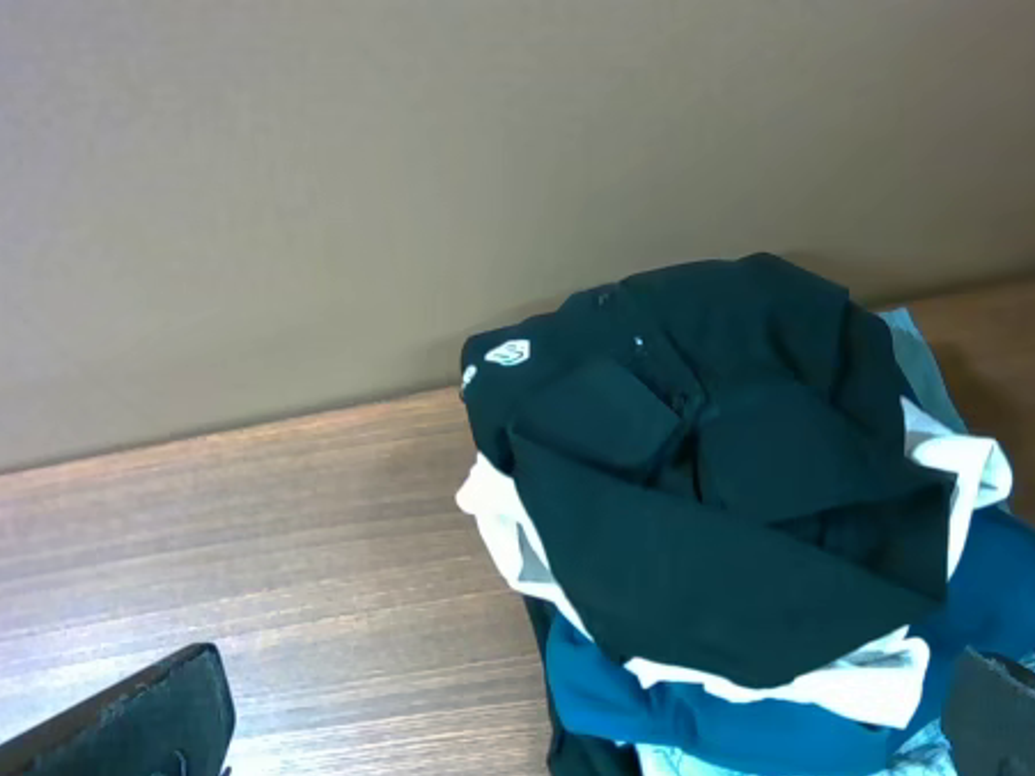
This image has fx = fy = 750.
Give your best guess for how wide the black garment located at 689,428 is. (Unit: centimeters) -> 17.9 centimeters
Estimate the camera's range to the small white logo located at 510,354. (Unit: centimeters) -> 37.1 centimeters
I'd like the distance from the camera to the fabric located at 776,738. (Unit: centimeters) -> 31.1 centimeters
